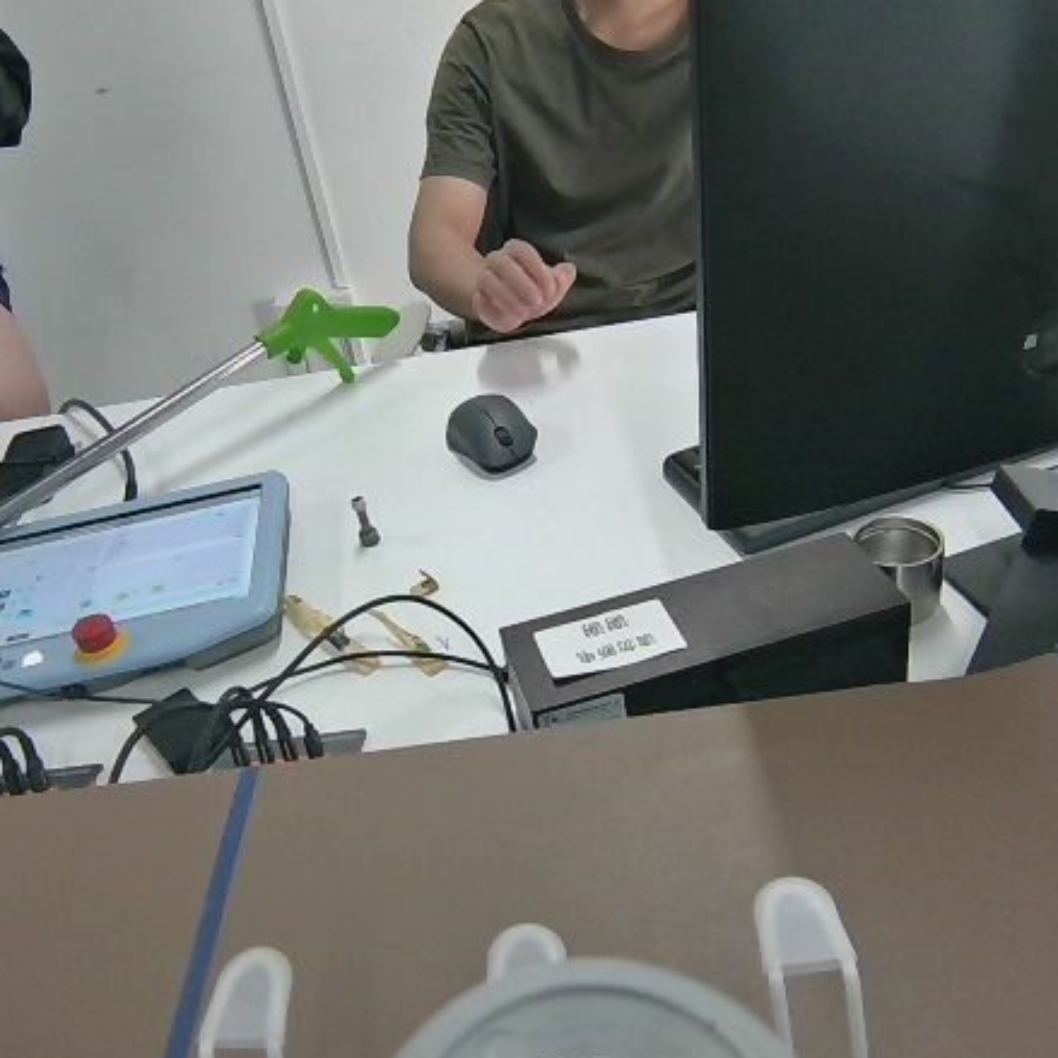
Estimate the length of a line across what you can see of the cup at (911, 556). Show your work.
True size ≈ 6.1 cm
Edge pixels: (883, 516), (939, 594)
Size in pixels = √((939 − 883)² + (594 − 516)²) = 96 px
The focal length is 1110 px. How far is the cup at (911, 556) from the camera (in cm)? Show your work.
Distance = focal length × true size ÷ size in pixels = 1110 × 6.1 ÷ 96 = 70.5 cm
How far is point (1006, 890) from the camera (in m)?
0.435
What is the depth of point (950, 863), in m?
0.450
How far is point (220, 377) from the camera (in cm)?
104.0
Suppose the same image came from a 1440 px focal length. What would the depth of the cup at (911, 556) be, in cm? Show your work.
Distance = focal length × true size ÷ size in pixels = 1440 × 6.1 ÷ 96 = 91.5 cm
